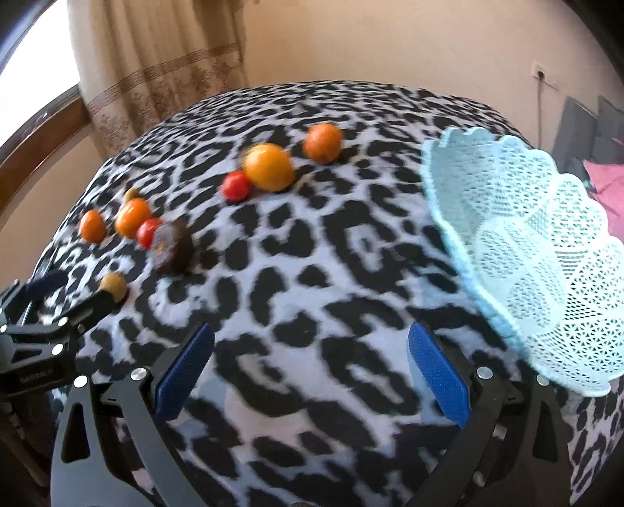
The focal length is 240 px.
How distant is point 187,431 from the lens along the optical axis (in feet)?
0.30

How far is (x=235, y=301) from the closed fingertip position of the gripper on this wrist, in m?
0.05

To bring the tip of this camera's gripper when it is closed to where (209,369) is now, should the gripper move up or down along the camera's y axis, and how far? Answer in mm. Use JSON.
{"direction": "down", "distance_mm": 28}

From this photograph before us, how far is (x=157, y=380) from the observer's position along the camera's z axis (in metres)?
0.06

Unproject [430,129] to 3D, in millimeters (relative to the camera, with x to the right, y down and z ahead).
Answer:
(155, -161, 247)

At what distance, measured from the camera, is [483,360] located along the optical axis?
0.10 m

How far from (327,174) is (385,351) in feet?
0.51

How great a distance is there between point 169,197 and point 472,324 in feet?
0.96

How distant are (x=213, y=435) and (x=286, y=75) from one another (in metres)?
1.34

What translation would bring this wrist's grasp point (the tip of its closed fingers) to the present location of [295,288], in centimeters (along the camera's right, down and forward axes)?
(-0.9, -1.7, 1.5)

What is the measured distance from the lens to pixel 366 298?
0.441ft

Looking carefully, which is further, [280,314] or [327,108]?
[327,108]

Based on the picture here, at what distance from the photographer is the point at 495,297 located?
0.390 ft

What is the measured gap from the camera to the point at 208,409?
10.1cm

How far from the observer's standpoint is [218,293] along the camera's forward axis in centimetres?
14.8

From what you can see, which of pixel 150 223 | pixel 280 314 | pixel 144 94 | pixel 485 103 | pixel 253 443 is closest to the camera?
pixel 253 443

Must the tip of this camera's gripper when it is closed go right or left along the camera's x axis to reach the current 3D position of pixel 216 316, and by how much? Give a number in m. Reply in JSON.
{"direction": "left", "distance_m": 0.059}

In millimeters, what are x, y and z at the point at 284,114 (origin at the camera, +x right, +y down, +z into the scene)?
(-36, -205, 303)

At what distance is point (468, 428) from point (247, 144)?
30.6 centimetres

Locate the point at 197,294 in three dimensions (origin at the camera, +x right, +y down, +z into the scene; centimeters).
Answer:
(-7.6, 2.6, 14.9)

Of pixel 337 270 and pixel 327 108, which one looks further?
pixel 327 108

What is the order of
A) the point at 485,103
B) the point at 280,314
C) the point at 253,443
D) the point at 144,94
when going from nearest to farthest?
the point at 253,443 → the point at 280,314 → the point at 144,94 → the point at 485,103

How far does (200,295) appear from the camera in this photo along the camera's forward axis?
14.8cm

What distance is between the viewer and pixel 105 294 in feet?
0.39

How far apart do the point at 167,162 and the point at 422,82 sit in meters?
1.10

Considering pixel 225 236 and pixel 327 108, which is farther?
pixel 327 108

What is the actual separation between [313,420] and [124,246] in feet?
0.74
